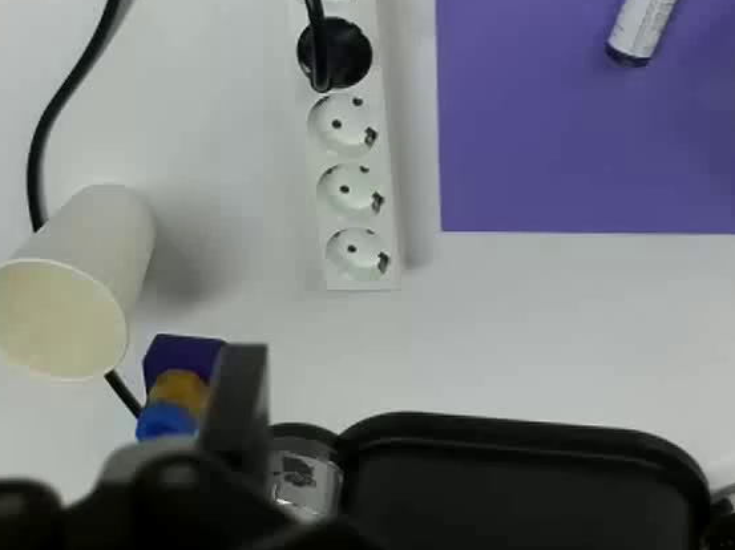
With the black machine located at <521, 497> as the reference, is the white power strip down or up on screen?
Up.

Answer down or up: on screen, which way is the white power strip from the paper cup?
Up.

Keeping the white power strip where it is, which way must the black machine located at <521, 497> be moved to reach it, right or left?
Left.

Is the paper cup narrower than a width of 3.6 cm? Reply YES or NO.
NO.

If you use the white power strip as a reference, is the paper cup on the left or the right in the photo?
Left.

